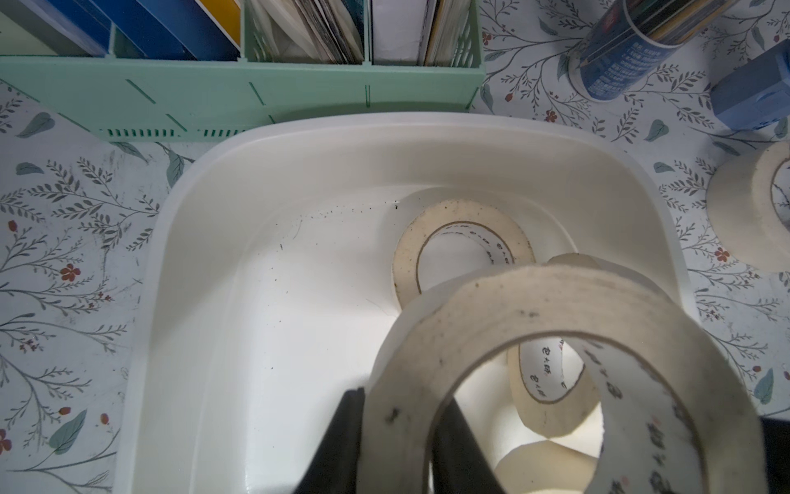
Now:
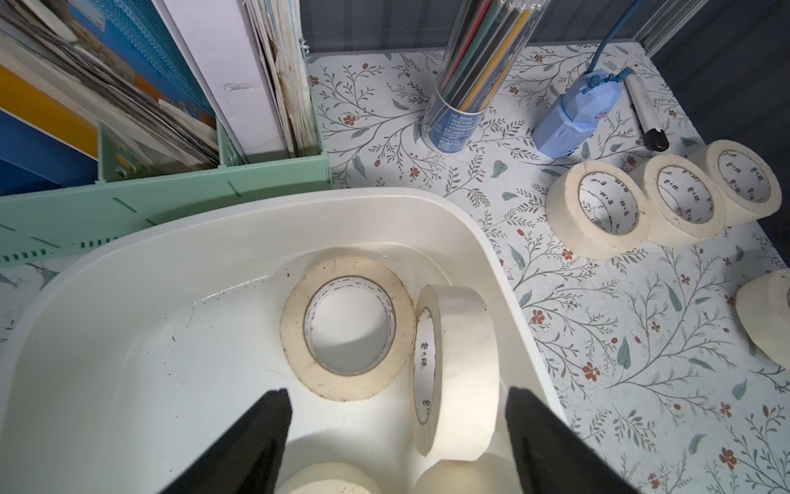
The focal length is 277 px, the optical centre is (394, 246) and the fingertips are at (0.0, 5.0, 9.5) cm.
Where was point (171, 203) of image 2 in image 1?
[299, 102]
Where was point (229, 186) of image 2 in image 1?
[364, 91]
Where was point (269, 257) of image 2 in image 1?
[385, 184]
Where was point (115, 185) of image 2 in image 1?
[256, 67]
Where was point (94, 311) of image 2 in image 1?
[225, 202]
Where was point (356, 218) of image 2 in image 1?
[501, 156]
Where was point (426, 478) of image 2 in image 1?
[523, 452]
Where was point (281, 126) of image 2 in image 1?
[424, 28]
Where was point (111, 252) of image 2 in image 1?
[251, 141]
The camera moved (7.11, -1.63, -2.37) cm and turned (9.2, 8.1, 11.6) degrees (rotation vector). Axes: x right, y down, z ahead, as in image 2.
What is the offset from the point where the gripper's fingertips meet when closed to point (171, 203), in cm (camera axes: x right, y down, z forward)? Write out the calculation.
Match in image 1: (299, 102)
Lens distortion: small
Without the rotation = (299, 102) rotated by (-9.2, -8.1, -11.6) degrees = (237, 172)
Shift in x = 237 - 171 = 66 px
Pixels from centre = 237 - 394 = -157 px
Depth = (focal length * move right - pixels from centre * move ahead) / shift = (277 * 7.11 - (-157) * (-2.37)) / 66 = (1969.47 - 372.09) / 66 = 1597.38 / 66 = 24.2 cm
Right of the camera: about -19.5 cm
Down from the camera: about -3.5 cm
From the fingertips = (right, down, depth) - fingertips = (-19.5, -3.5, 24.2) - (0.0, 5.0, 9.5) = (-19.5, -8.5, 14.7) cm
Would closing now pinch that exact spot? no
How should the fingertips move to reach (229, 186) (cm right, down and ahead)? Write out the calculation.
Match in image 1: (364, 91)
Lens distortion: small
Without the rotation = (364, 91) rotated by (-9.2, -8.1, -11.6) degrees = (302, 153)
Shift in x = 302 - 229 = 73 px
Pixels from centre = 302 - 394 = -92 px
Depth = (focal length * move right - pixels from centre * move ahead) / shift = (277 * 7.11 - (-92) * (-2.37)) / 73 = (1969.47 - 218.04) / 73 = 1751.43 / 73 = 24.0 cm
Right of the camera: about -14.3 cm
Down from the camera: about -4.8 cm
From the fingertips = (right, down, depth) - fingertips = (-14.3, -4.8, 24.0) - (0.0, 5.0, 9.5) = (-14.3, -9.8, 14.5) cm
Would closing now pinch that exact spot? no
